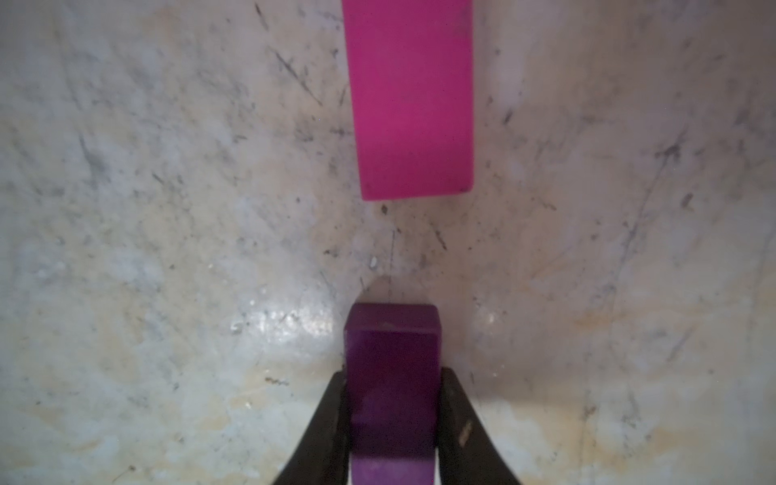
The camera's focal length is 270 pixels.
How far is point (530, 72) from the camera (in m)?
0.08
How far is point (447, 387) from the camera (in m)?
0.08
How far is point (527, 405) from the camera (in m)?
0.10
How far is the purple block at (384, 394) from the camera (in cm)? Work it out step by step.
Actual size ≈ 2.8 cm
Edge pixels: (348, 394), (437, 394)
Size in the image = 437 - 348 = 89 px
Depth = focal length · actual size / size in the image = 270 · 2.8 / 89 = 8.5 cm
